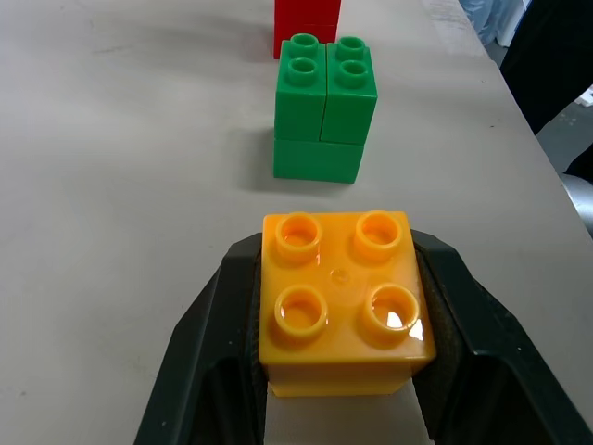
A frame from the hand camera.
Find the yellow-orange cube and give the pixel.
<339, 299>
